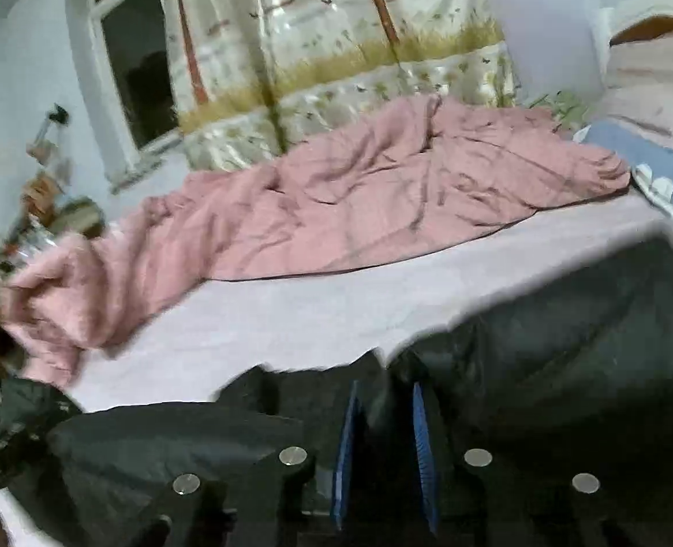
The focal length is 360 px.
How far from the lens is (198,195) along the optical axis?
868 millimetres

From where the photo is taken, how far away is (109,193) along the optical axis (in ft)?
4.836

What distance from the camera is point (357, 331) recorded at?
41.4 cm

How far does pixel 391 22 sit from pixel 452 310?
105.7cm

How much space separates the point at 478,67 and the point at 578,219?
822 millimetres

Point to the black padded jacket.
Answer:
(606,370)

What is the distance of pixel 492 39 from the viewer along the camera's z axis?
934 mm

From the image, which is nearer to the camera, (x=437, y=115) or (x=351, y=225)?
(x=351, y=225)

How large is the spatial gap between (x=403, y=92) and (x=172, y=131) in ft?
3.494

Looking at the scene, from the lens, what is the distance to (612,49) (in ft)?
2.379

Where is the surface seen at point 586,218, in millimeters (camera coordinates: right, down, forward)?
(373, -92, 436)

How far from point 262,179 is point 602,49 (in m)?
1.254

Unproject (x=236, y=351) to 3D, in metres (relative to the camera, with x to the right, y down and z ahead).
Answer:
(-0.137, 0.103, 0.462)

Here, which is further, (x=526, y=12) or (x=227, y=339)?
(x=526, y=12)

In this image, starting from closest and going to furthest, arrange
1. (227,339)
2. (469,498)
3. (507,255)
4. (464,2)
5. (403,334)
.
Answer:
(469,498) < (403,334) < (507,255) < (227,339) < (464,2)

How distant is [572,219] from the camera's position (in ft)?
1.461

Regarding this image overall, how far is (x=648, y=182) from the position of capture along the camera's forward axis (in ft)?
1.333

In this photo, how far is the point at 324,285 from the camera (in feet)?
1.769
